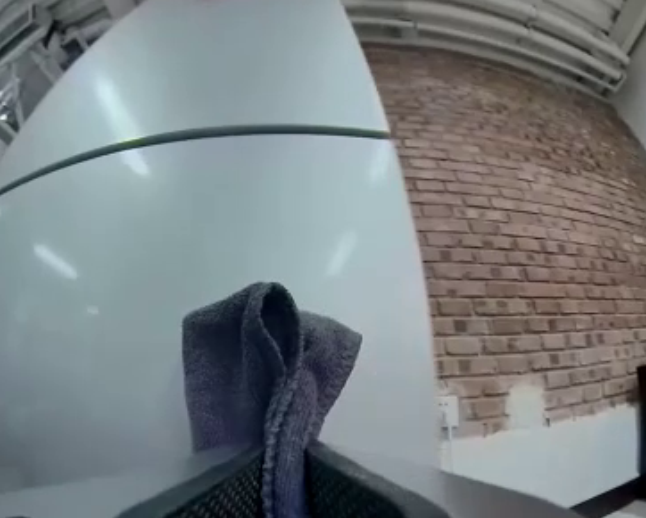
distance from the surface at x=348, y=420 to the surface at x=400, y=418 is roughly 3.0 cm
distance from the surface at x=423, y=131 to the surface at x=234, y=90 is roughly 113.9 cm
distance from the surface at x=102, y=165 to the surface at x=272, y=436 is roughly 25.8 cm
